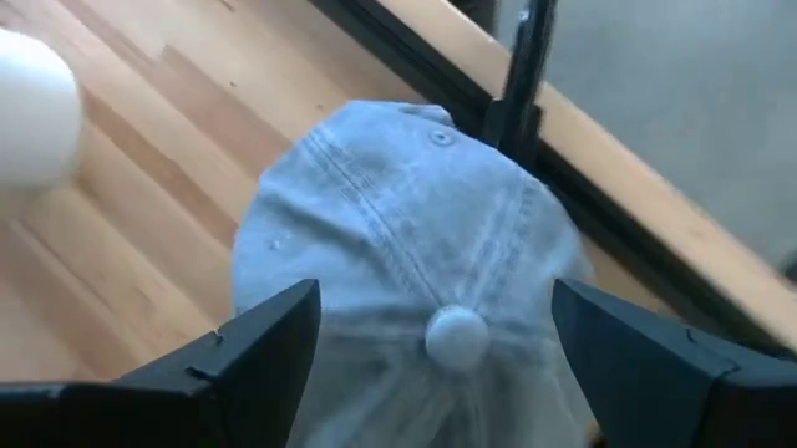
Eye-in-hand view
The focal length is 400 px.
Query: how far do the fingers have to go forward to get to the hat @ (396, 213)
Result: about 2.2 cm
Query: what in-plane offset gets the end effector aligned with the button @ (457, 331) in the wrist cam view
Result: 0.4 cm right / 0.9 cm down
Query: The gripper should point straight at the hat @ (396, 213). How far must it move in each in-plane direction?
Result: 1.3 cm left / 1.6 cm up
